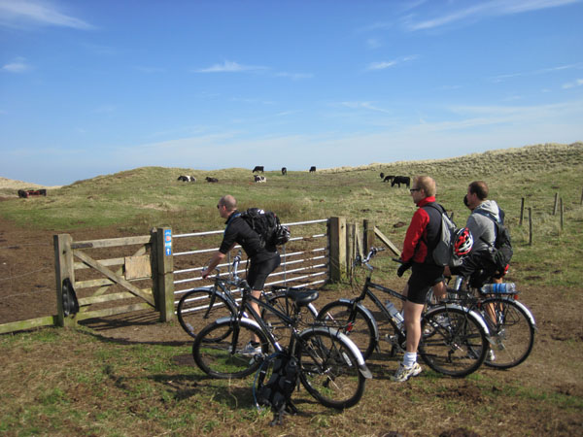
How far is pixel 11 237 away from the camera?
18.0 m

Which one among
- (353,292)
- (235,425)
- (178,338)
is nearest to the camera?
(235,425)

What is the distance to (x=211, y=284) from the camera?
10.1 m

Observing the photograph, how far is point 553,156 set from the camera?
53094mm

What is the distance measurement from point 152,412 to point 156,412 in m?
0.04

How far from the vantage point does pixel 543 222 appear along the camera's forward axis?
17.0m

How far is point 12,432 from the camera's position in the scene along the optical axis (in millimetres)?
3496

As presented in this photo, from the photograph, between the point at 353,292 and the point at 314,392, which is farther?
the point at 353,292

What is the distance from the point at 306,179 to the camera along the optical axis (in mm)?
54844

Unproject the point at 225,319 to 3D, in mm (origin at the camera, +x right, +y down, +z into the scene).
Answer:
(-681, 1044, 4660)

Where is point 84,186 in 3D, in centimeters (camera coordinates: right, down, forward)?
(-2029, -309, 4391)

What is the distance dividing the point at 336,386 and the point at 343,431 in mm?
462

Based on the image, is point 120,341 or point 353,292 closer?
point 120,341

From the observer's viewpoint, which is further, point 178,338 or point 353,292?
point 353,292

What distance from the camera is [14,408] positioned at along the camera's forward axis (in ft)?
12.8

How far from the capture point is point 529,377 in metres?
4.73

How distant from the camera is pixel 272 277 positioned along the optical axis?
1106 centimetres

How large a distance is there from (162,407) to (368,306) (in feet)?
15.9

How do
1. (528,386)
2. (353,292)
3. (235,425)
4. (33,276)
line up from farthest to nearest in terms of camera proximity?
(33,276) → (353,292) → (528,386) → (235,425)

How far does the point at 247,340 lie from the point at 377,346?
4.86 feet

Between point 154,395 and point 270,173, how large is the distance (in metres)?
64.1

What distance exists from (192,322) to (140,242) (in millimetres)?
1599

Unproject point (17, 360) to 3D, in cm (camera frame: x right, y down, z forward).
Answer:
(-308, 160, 506)
